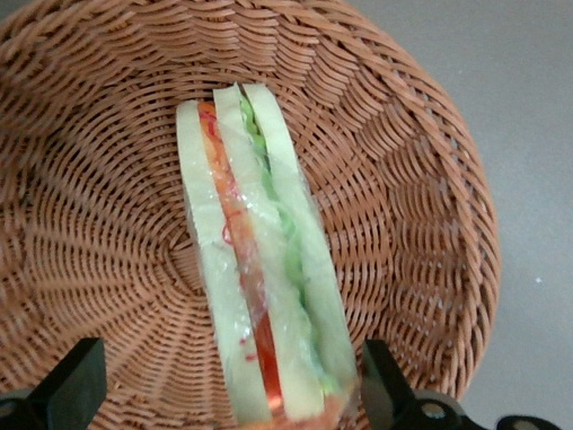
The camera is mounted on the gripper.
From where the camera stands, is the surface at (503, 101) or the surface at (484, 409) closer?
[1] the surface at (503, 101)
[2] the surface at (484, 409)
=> 1
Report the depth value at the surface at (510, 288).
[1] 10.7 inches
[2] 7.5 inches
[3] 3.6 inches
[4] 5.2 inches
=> 1
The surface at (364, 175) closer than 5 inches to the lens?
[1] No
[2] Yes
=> 1
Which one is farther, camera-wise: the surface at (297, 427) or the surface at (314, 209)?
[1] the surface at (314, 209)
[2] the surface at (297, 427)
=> 1
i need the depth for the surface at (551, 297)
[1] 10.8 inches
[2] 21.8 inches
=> 1
